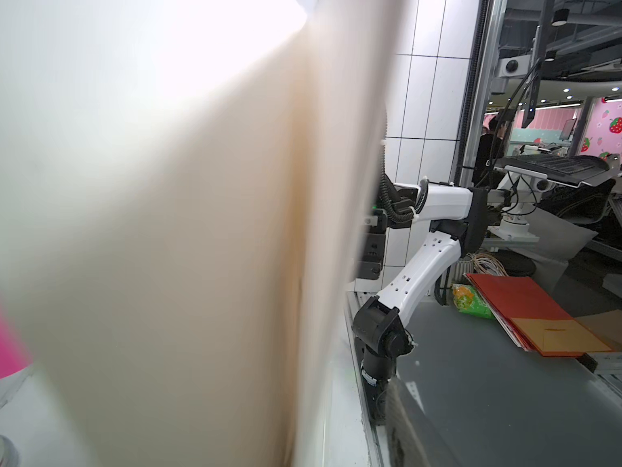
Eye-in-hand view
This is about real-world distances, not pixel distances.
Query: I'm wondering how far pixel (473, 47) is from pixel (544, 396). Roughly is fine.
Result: 68 centimeters
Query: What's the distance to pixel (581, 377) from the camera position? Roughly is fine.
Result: 53 centimeters
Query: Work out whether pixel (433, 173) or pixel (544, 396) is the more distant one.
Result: pixel (433, 173)
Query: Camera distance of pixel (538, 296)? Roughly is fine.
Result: 71 centimeters
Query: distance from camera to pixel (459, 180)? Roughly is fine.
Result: 67 centimeters
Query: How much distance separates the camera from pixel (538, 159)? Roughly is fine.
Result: 59 centimeters
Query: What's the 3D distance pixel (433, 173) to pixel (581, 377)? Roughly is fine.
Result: 50 centimeters
